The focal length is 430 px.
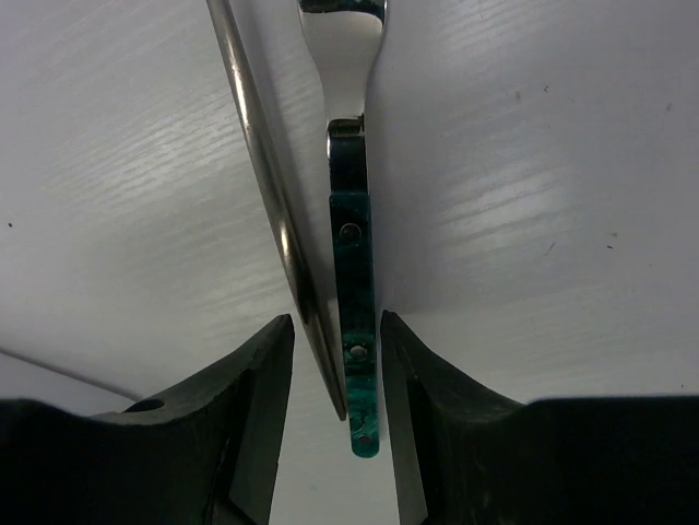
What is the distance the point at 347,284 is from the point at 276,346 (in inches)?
1.44

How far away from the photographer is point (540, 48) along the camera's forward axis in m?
0.12

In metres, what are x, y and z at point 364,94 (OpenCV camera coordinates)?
(0.004, -0.049, 0.123)

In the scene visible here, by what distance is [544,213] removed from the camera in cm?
13.6

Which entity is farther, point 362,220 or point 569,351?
point 569,351

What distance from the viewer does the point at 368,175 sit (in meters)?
0.14

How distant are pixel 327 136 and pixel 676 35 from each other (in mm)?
96

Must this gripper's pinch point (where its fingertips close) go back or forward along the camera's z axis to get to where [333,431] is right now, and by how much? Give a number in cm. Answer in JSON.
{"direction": "forward", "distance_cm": 3.9}

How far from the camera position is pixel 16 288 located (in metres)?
0.17

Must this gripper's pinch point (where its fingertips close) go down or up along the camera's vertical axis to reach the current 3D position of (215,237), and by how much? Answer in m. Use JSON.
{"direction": "up", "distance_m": 0.029}

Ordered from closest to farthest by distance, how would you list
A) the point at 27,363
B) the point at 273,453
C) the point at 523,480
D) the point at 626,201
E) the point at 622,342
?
the point at 523,480, the point at 273,453, the point at 626,201, the point at 622,342, the point at 27,363

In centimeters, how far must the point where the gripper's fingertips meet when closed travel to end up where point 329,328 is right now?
1.6

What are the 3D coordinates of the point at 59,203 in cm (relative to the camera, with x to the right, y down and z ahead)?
(-10.1, -2.1, 14.8)

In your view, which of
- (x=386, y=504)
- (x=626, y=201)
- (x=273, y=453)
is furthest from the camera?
(x=386, y=504)

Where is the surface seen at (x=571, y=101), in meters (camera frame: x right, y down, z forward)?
(0.062, -0.046, 0.121)

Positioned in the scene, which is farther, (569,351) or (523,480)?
(569,351)

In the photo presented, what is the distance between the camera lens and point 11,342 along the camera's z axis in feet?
0.59

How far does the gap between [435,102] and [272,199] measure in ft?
0.19

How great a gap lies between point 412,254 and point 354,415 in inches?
2.70

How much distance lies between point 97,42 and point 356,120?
0.08 m

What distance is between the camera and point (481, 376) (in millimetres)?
168

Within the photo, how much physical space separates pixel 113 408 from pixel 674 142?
222 mm

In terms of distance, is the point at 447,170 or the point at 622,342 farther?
the point at 622,342

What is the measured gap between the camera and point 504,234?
14.0 centimetres

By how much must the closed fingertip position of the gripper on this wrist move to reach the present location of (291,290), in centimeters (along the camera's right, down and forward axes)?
(-1.6, -1.0, 0.6)

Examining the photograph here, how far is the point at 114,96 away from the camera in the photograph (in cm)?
13.0

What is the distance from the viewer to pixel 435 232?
0.466 feet
